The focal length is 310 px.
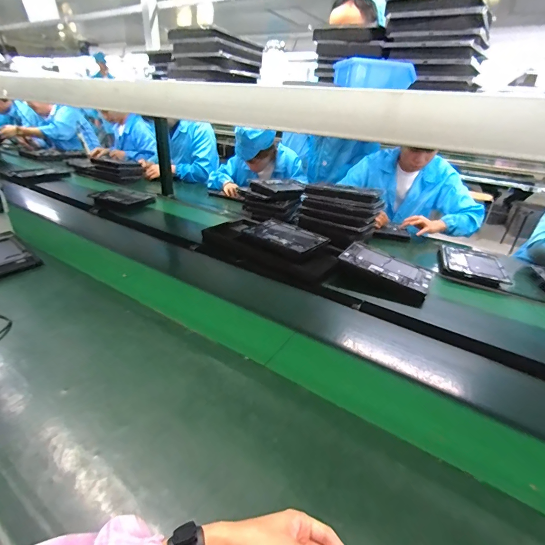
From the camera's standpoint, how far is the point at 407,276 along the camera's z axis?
2.939 ft

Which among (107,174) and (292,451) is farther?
(107,174)

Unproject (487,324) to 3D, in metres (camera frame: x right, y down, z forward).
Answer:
(0.573, 0.137, 0.834)

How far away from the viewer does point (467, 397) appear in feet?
1.875

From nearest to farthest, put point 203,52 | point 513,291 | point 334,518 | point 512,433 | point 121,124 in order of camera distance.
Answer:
point 334,518 < point 512,433 < point 203,52 < point 513,291 < point 121,124

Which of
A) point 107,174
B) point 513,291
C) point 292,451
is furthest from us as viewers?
point 107,174

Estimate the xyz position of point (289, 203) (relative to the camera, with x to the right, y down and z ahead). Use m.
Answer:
(0.071, -0.283, 1.285)

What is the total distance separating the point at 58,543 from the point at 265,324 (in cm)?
46.3

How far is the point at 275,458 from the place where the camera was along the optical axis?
446 mm

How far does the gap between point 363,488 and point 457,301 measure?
662 millimetres

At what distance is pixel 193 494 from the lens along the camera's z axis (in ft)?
1.326

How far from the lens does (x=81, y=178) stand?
1.766 metres

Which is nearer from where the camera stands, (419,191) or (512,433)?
(512,433)

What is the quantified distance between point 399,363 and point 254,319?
0.316 metres

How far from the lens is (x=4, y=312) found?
68.6 centimetres

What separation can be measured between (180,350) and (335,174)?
4.004ft

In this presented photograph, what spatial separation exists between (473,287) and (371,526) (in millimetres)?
768

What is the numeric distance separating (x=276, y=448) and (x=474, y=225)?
1244mm

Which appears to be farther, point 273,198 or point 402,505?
point 273,198

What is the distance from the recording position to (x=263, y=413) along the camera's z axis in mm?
510

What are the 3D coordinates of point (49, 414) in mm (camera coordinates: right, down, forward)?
(-346, 221, 487)

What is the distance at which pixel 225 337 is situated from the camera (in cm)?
67.9

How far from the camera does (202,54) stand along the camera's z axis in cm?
80.9
